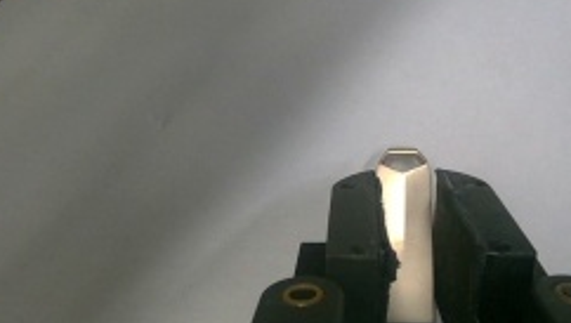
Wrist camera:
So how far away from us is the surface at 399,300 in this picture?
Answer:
Approximately 8.9 cm.
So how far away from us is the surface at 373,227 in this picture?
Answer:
Approximately 8.2 cm.
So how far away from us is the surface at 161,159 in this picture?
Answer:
Approximately 12.3 cm.
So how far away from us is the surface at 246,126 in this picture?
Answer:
Approximately 12.4 cm.
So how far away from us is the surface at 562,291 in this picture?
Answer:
Approximately 6.8 cm.
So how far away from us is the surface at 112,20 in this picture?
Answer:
Approximately 13.9 cm.
